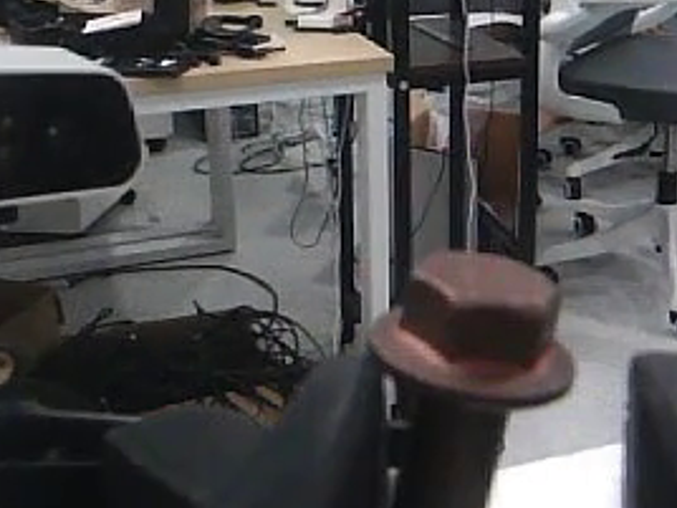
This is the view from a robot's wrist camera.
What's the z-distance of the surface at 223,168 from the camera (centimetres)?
308.6cm
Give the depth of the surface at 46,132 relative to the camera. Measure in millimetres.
217mm
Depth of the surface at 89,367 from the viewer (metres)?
2.110m
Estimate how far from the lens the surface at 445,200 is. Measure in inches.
99.0in
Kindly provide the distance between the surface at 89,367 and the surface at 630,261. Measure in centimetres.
129.1cm
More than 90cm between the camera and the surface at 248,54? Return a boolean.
true
